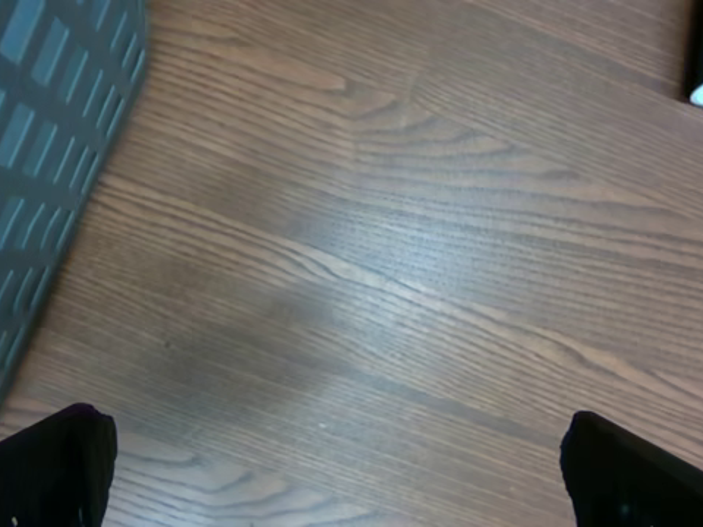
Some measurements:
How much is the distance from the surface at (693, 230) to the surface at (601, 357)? 12.4 cm
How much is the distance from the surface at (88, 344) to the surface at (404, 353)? 22.0 cm
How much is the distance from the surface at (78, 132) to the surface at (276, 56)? 15.5 cm
